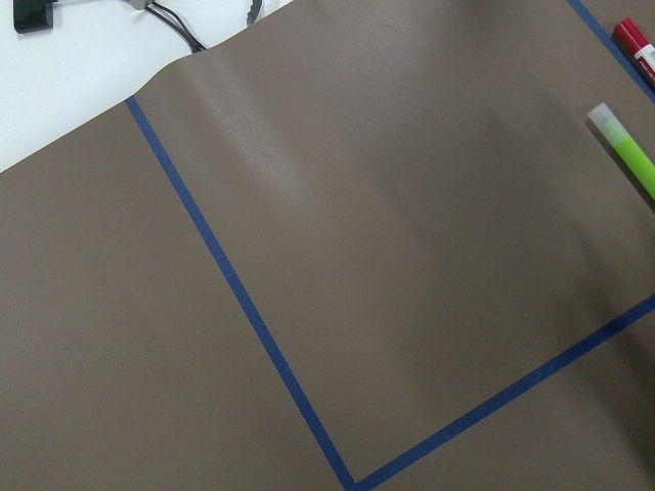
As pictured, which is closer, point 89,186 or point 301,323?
point 301,323

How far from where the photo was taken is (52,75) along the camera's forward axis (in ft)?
1.890

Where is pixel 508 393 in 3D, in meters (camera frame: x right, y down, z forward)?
(0.144, 0.116, 0.379)

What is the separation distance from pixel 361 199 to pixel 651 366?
268mm

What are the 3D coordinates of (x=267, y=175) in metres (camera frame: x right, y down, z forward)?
(-0.054, -0.065, 0.427)

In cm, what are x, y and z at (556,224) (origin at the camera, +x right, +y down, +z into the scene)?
(19.3, -1.9, 40.1)

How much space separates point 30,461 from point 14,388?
6.3 cm

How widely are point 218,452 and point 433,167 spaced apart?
30.0 centimetres

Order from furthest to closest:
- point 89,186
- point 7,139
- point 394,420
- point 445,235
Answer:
point 7,139 → point 89,186 → point 445,235 → point 394,420

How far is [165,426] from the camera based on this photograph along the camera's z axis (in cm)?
39.2

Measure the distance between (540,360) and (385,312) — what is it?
12.9 centimetres

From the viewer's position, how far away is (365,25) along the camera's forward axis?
44.7 centimetres

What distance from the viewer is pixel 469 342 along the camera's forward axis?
0.388m

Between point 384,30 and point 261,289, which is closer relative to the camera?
point 261,289

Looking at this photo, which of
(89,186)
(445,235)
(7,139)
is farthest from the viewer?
(7,139)

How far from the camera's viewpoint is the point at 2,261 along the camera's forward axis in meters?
0.428

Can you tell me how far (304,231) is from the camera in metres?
0.415

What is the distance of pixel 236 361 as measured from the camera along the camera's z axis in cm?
39.8

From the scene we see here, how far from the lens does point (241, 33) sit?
454mm

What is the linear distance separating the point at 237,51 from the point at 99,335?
11.31 inches

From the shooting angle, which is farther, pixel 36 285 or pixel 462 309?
pixel 36 285

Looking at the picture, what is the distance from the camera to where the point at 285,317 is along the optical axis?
40.2 cm

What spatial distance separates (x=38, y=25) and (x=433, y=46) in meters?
0.486
